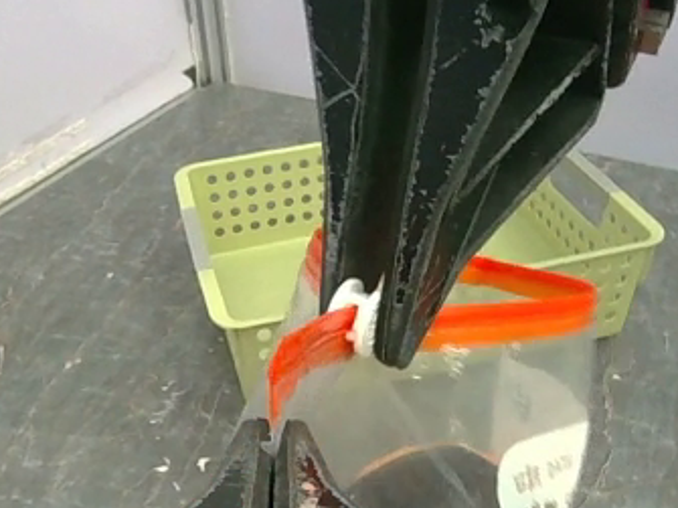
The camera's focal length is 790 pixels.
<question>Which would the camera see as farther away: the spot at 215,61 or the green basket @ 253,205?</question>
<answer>the spot at 215,61</answer>
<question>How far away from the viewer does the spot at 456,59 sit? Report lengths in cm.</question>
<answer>14.2 cm</answer>
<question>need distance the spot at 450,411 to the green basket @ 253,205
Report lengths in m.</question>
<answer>0.479 m</answer>
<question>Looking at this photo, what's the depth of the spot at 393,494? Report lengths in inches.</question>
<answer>6.6 in</answer>
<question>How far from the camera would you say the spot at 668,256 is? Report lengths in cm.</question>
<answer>64.5 cm</answer>
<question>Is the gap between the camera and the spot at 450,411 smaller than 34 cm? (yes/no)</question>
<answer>yes</answer>
